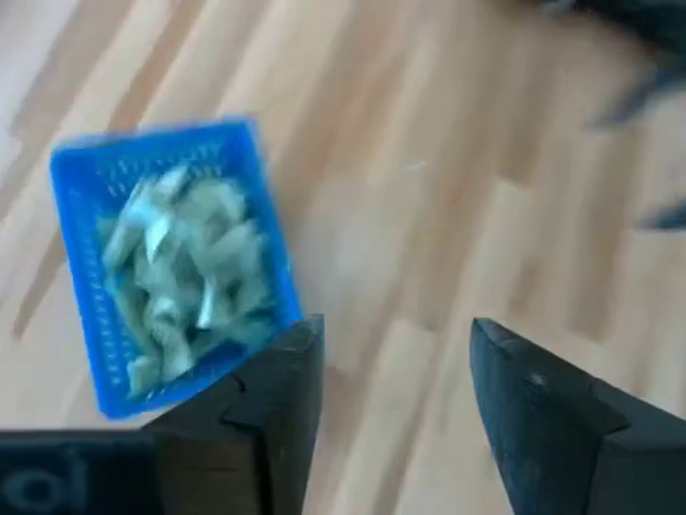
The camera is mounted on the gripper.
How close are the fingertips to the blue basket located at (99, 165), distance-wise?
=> approximately 0.22 m
